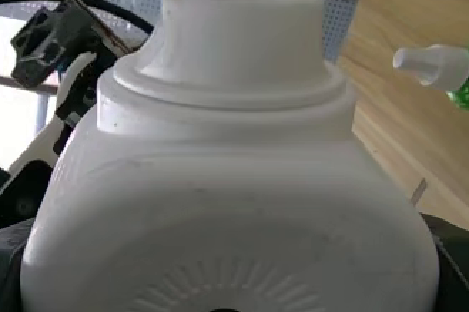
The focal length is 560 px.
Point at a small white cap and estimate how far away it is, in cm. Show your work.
Pixel: (439, 66)
Opposite edges: (429, 85), (434, 44)
Apparent size = √((434 - 429)² + (85 - 44)²) = 41 px
Real size ≈ 2.7 cm
Distance = focal length · real size / apparent size = 560 · 2.7 / 41 = 36.9 cm
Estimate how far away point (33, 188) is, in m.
0.219
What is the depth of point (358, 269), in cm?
7.1
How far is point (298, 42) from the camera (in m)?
0.070
